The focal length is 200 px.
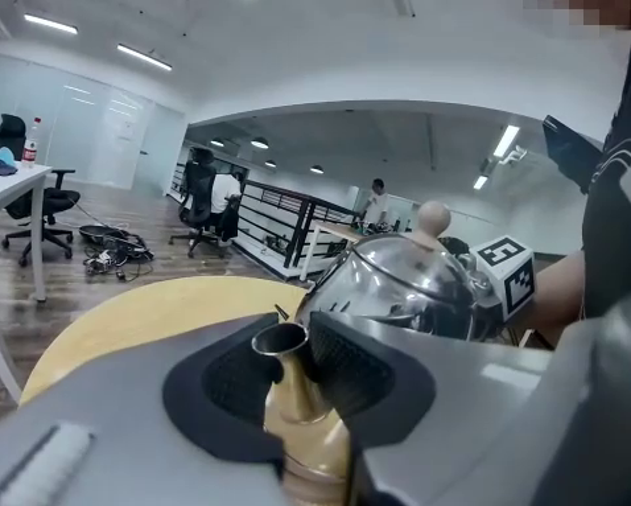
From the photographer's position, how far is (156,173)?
4132mm

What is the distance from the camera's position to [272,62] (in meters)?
2.407

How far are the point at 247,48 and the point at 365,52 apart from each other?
261.3 cm

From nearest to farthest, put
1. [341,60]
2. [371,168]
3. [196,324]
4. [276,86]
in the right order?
1. [196,324]
2. [341,60]
3. [276,86]
4. [371,168]

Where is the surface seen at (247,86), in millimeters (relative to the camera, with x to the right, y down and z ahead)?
(-1244, -3059, 2783)

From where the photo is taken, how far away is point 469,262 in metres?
0.250

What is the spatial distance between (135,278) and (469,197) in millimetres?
7227

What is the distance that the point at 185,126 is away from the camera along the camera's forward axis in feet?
13.732

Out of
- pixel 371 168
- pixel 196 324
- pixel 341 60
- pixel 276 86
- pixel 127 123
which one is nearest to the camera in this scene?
pixel 196 324

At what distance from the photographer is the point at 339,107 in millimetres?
2020

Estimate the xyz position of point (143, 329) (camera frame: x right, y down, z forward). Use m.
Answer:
(-0.245, 0.122, 0.230)

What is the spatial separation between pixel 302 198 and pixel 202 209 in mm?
1174

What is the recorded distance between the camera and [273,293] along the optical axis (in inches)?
19.44

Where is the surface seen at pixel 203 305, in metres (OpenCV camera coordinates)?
(-0.207, 0.106, 0.346)

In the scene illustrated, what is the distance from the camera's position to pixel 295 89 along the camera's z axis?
223.4 centimetres

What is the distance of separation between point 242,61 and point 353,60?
2771 mm

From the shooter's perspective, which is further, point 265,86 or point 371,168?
point 371,168

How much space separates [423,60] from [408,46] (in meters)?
0.277

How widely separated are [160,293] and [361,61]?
2.847 metres

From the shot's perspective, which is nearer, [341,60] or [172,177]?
[341,60]

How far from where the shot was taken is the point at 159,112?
11.420 feet

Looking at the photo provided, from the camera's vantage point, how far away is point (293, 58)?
7.141 ft

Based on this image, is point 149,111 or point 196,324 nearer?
point 196,324
